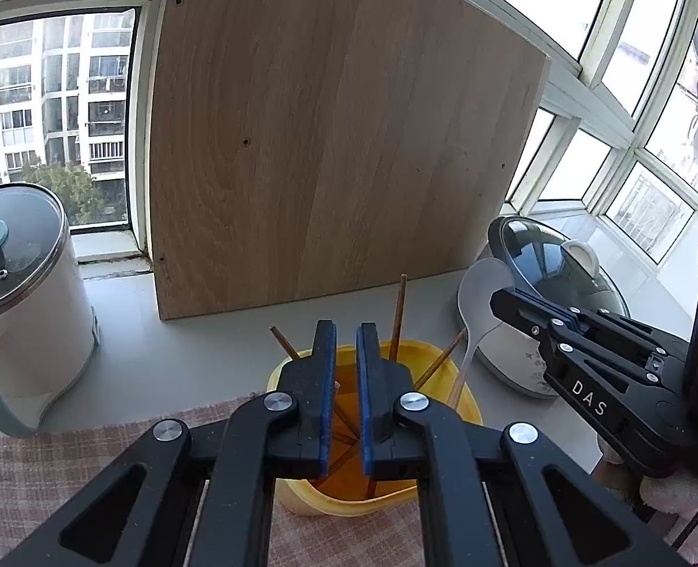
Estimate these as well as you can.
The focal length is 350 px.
> does the surface at (388,398) sit further than 9 inches away from the lens
Answer yes or no.
No
> Compute the depth of the surface at (68,398) in camera coordinates. I need it in inches. Answer in a sentence.
The image puts the surface at (68,398) at a depth of 10.1 inches.
> Please compare the surface at (165,128) and the surface at (141,387) and say which is nearer to the camera. Answer in a sentence.
Between the surface at (165,128) and the surface at (141,387), the one closer to the camera is the surface at (165,128).
> I need the actual distance from the surface at (621,321) to the surface at (141,387), not the on-screen one. I need it in inches. Answer in a sentence.
The direct distance between the surface at (621,321) and the surface at (141,387) works out to 16.1 inches.
> Depth check: which is nearer the camera, the surface at (621,321) or the surface at (315,7)? Answer in a sentence.
Of the surface at (621,321) and the surface at (315,7), the shallower in depth is the surface at (621,321).
> What's the camera depth reading for the surface at (142,125) (inches)? Tell me briefly.
The depth of the surface at (142,125) is 11.5 inches.
